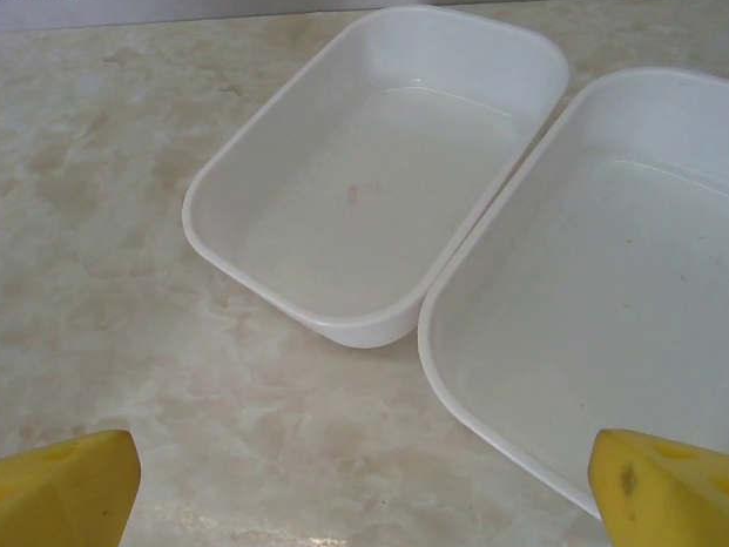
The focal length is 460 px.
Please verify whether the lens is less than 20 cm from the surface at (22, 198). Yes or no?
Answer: no
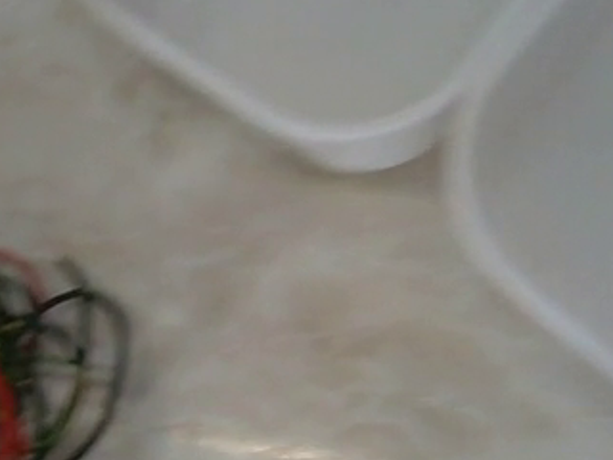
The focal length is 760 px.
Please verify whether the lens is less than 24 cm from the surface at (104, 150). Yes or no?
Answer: no
